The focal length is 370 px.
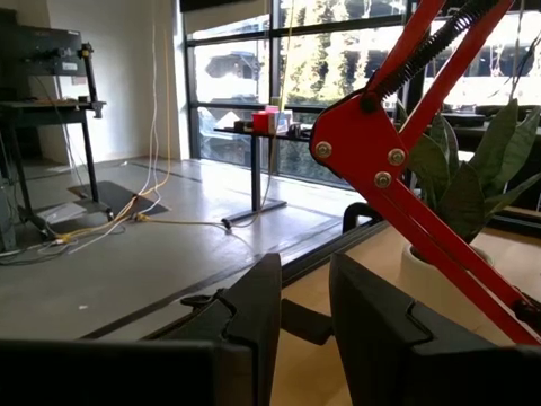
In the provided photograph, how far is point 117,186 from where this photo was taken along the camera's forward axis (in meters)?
3.785

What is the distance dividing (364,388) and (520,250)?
0.648 meters

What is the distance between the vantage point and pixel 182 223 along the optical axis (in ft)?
9.616

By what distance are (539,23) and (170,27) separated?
4368 mm

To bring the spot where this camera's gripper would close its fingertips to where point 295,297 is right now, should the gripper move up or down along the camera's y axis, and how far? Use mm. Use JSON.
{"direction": "down", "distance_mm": 99}

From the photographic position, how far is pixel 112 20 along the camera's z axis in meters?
4.229

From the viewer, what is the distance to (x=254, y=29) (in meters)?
4.002

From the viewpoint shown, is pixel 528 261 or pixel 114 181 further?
pixel 114 181

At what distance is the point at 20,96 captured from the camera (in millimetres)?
2730

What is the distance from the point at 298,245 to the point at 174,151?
9.474ft

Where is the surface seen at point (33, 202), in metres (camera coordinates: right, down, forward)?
(-2.096, -0.005, 3.211)

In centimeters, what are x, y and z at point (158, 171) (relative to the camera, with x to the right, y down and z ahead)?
(-135.6, -37.5, 442.5)

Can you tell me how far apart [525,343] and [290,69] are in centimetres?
378.4

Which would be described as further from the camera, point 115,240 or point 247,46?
point 247,46

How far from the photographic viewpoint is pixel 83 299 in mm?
1889

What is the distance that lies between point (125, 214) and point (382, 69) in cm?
311.0

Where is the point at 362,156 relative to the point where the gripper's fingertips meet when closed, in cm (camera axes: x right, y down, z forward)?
(4.2, -4.7, 10.1)

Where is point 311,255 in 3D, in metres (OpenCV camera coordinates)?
(0.062, 0.079, 0.551)

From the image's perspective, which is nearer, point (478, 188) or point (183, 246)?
point (478, 188)

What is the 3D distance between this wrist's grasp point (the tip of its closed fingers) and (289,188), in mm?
3733

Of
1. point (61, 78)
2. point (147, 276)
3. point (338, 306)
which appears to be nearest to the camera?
point (338, 306)

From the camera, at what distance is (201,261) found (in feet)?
7.595

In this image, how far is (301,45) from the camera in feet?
11.780

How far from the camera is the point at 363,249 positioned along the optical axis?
1.938ft

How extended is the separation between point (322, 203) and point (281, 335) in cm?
307.3

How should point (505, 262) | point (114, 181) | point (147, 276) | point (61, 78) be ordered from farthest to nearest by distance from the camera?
point (114, 181)
point (61, 78)
point (147, 276)
point (505, 262)

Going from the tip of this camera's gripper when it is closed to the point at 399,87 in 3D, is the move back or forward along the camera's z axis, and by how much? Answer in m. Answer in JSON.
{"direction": "forward", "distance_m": 0.084}
